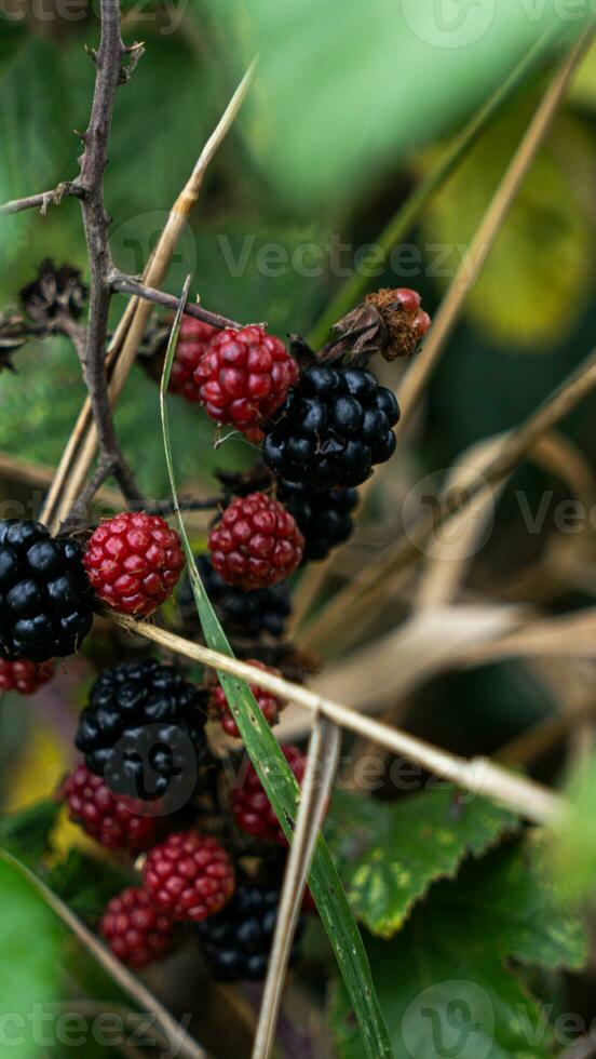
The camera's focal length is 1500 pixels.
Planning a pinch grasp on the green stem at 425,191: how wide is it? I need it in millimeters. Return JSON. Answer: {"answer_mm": 3}
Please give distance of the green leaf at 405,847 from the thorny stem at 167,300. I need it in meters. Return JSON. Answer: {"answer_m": 0.10}
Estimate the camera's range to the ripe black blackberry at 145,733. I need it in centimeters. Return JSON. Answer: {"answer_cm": 20}
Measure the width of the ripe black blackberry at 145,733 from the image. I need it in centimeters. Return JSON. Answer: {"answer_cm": 2}
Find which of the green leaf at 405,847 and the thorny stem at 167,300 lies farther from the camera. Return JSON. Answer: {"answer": "green leaf"}
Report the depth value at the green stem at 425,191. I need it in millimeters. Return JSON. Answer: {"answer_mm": 250}
